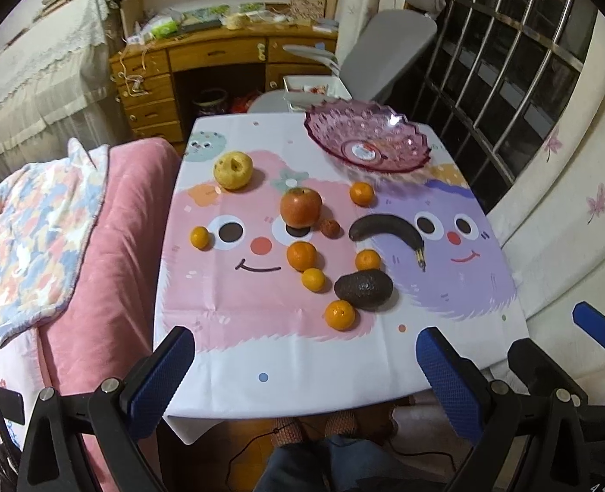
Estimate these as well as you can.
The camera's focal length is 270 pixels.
Of the spot at (451, 407) and the spot at (509, 303), nearest the camera position is the spot at (451, 407).
The spot at (451, 407) and the spot at (282, 319) are 30 cm apart.
Of the spot at (282, 319) and the spot at (180, 129), the more remote from the camera is the spot at (180, 129).
Comparing how far the spot at (431, 173) and the spot at (286, 277) are from the camera, the nearer is the spot at (286, 277).
The camera is separated from the spot at (307, 293) by 38 cm.
